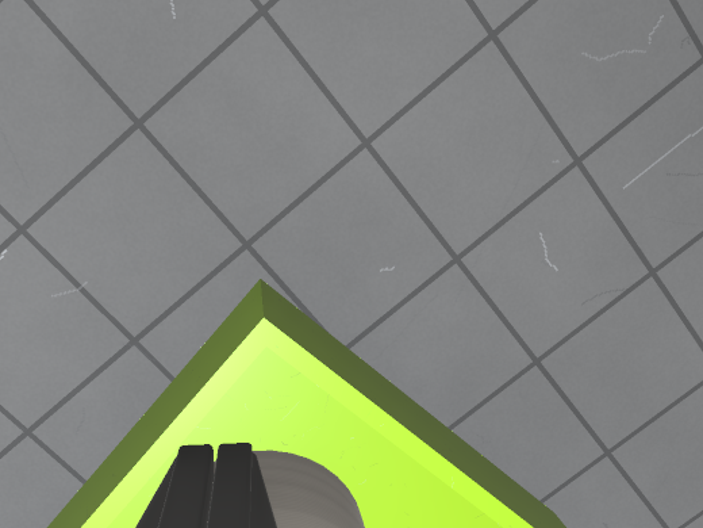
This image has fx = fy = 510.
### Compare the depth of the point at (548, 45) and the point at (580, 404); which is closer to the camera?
point at (548, 45)

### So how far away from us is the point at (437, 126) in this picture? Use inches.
4.4

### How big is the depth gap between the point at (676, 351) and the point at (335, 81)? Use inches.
1.2

